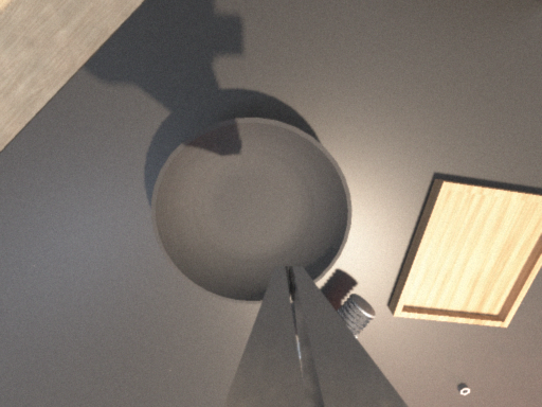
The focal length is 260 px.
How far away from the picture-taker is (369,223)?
22.4 cm

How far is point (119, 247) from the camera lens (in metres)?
0.223

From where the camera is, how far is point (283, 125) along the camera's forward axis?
16.5 centimetres

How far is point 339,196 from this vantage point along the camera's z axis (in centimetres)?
18.9

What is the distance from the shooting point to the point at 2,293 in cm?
23.4

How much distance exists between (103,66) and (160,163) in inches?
2.91

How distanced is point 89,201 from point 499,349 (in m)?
0.430

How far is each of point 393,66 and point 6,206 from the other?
1.042 ft

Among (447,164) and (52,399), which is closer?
(447,164)

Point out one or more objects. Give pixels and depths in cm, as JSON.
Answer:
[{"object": "tray", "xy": [471, 255], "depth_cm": 23.5}, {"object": "nut", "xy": [464, 389], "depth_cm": 28.9}, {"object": "bowl", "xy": [250, 207], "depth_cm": 21.1}]

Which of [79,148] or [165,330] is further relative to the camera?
[165,330]

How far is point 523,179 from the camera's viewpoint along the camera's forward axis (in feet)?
0.707

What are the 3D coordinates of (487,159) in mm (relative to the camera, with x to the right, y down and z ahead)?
(176, -36, 209)

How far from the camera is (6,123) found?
2.523ft

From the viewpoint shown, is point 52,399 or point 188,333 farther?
point 52,399

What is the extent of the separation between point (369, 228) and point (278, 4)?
182 mm

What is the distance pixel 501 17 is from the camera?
0.580 ft

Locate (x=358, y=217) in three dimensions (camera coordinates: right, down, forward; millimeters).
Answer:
(75, 12, 222)
